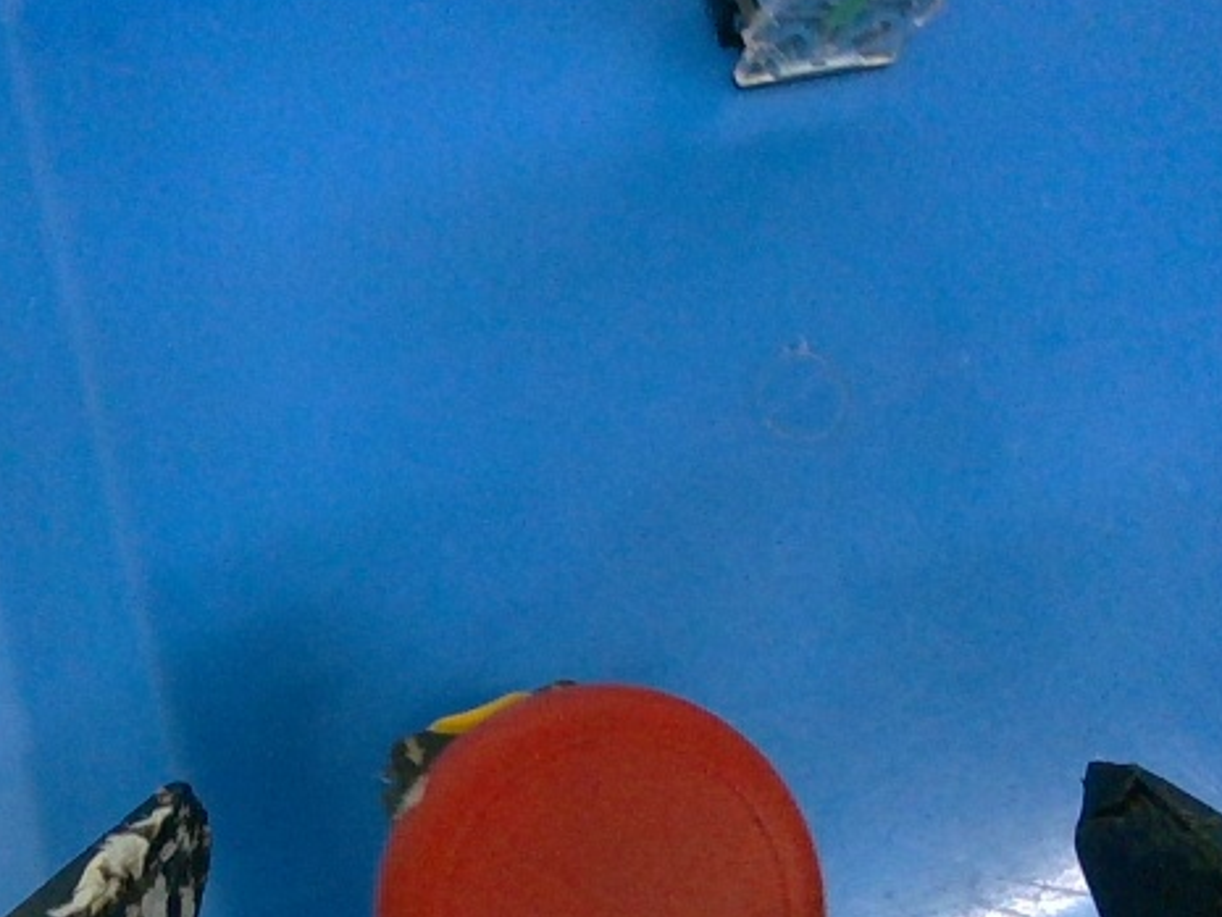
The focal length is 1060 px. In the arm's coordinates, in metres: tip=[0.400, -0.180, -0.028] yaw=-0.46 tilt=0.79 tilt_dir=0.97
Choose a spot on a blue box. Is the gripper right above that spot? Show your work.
Blue box: pixel (93, 316)
Going straight down, the gripper lands at: (653, 818)
Gap right in the picture ≈ -0.073 m
Gap up in the picture ≈ 0.079 m
Picture right, in the arm's axes = (cos(yaw), sin(yaw)) = (cos(-0.46), sin(-0.46)) = (0.896, -0.444)
Picture up, in the arm's axes = (-sin(yaw), cos(yaw)) = (0.444, 0.896)
Move = gap right · picture right + gap up · picture up = -0.073 · (0.896, -0.444) + 0.079 · (0.444, 0.896) = (-0.030, 0.103) m
Goal = tip + move = (0.400, -0.180) + (-0.030, 0.103) = (0.370, -0.077) m
Distance to move = √((-0.030)² + 0.103²) = 0.107 m
Lined up (within 0.02 m)? 0.107 ≥ 0.02, so no
